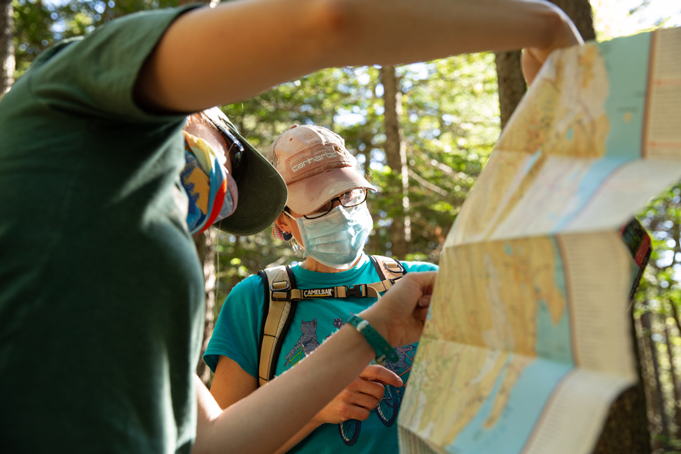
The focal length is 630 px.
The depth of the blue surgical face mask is one hundred fifteen centimetres.
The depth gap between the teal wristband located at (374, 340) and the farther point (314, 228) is forty-two centimetres.
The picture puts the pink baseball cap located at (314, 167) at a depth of one hundred twelve centimetres.
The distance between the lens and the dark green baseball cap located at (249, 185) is eighty-three centimetres.
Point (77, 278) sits fifty-three centimetres from the camera.
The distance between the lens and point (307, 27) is fifty-one centimetres.
